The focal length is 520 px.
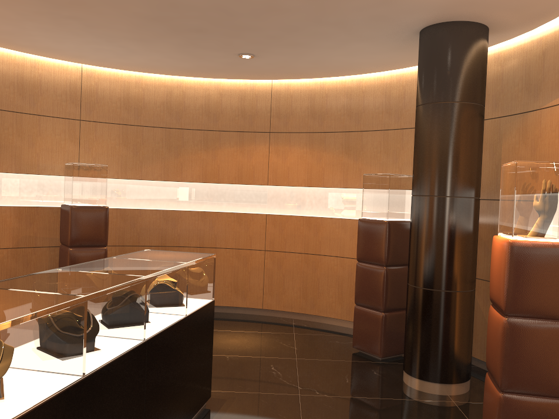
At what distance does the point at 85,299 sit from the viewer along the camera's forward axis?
235cm

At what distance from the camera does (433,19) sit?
179 inches

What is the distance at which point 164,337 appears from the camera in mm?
3237

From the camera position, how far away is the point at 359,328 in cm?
578

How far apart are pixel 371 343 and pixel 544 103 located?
2.93 m

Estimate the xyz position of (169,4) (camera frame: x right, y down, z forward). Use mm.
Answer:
(-935, -1753, 4447)

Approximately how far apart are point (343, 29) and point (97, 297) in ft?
11.7

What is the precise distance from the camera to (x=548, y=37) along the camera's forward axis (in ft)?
15.2

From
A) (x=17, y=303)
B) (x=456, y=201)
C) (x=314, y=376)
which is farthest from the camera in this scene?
(x=314, y=376)

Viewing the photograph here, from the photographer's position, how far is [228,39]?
17.6 ft

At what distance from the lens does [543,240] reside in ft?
10.7

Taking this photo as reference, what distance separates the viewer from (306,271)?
7.17 m

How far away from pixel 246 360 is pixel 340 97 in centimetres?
361

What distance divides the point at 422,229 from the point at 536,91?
5.41 feet

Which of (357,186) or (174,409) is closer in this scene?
(174,409)

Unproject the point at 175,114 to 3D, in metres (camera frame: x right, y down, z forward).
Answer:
(-1.46, -1.34, 7.31)

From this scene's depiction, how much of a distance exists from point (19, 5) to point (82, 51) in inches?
57.9

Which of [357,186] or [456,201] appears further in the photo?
[357,186]

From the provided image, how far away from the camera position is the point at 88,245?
20.2 feet

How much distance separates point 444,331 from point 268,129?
383cm

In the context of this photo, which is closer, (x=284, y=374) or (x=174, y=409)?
(x=174, y=409)

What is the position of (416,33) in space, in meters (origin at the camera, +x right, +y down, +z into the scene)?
(1.30, -1.67, 4.95)

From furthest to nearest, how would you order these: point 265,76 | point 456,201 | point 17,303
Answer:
point 265,76 → point 456,201 → point 17,303
